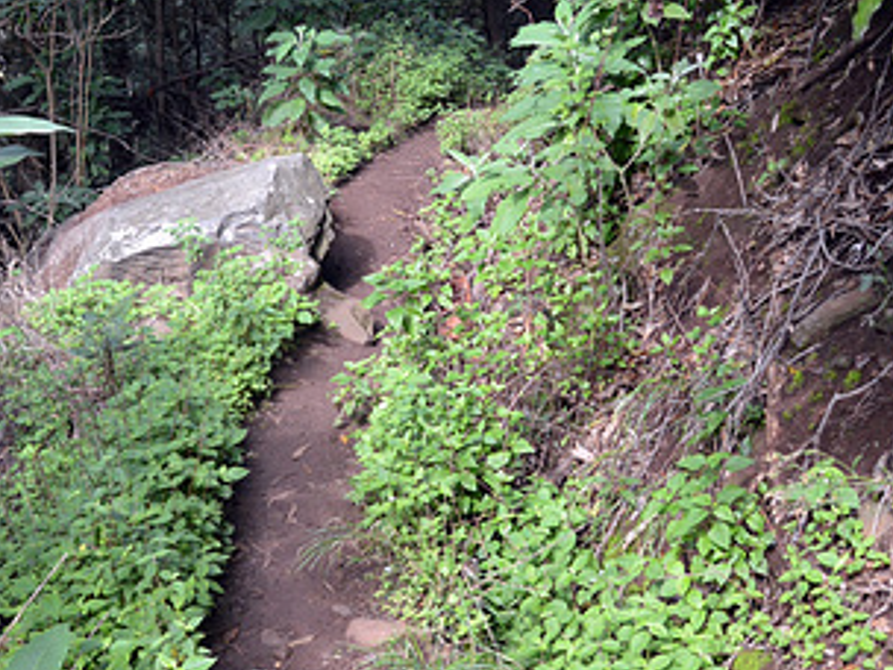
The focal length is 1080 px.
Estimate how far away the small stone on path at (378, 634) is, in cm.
373.8
